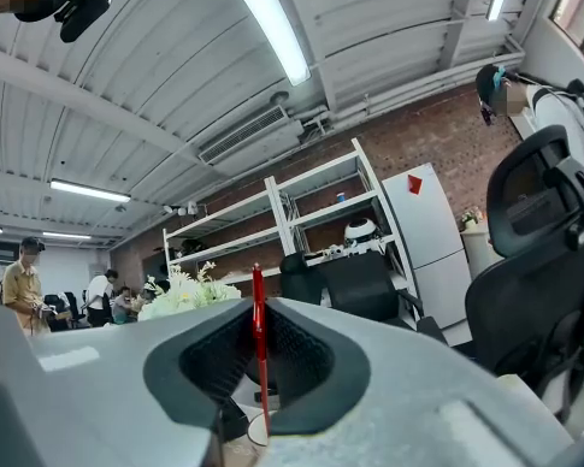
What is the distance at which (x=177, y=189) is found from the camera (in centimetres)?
302.1

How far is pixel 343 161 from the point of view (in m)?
1.697

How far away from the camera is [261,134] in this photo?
6.536 feet

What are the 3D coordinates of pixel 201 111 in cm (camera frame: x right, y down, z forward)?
(-98.7, -136.2, 159.3)

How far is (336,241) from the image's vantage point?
2.193 meters

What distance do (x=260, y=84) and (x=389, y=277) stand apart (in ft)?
7.089

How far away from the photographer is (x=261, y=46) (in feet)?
3.614

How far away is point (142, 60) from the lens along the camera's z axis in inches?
30.75

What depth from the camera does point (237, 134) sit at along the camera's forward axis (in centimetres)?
191.6

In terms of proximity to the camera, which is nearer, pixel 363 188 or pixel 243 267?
pixel 363 188

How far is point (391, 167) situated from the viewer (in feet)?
6.866

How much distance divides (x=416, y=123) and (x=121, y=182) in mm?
4532

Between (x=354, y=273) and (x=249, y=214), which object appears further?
(x=249, y=214)

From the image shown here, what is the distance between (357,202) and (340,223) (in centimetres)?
57.0

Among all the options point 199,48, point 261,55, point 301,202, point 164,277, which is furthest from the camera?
point 164,277

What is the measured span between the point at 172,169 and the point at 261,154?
1.473 metres

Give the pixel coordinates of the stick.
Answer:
[259, 349]

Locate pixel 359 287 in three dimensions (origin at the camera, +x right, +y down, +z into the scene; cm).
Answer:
(48.8, 39.0, 129.4)
